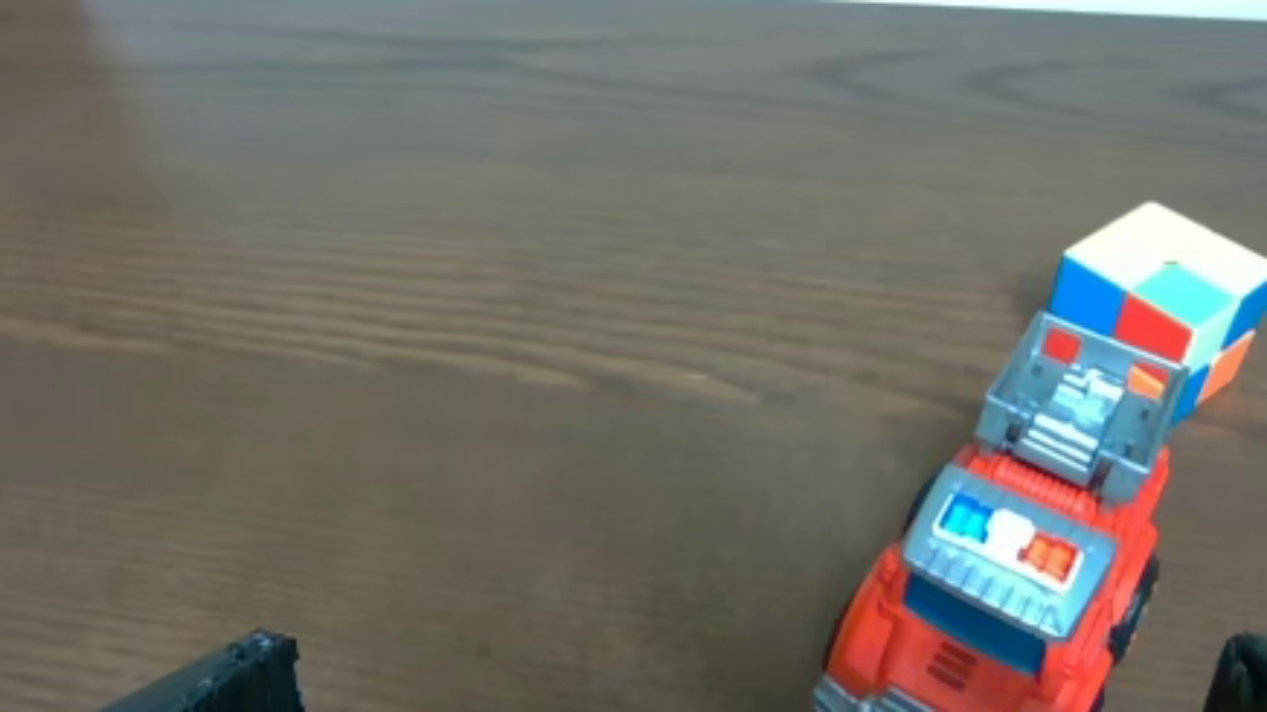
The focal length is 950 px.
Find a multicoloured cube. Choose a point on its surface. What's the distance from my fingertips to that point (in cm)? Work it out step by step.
Where the fingertips would meet: pixel (729, 687), depth ≈ 9.5 cm
Multicoloured cube: pixel (1160, 283), depth ≈ 29.4 cm
Forward = object depth − fingertip depth = 29.4 − 9.5 = 19.9 cm
Right of the fingertips ≈ 13.3 cm
Down from the fingertips ≈ -5.6 cm
Total distance = √(forward² + right² + down²) = √(19.9² + 13.3² + (-5.6)²) = 24.6 cm
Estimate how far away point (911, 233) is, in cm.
40.0
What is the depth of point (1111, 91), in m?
0.49
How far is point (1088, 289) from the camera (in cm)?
30.4
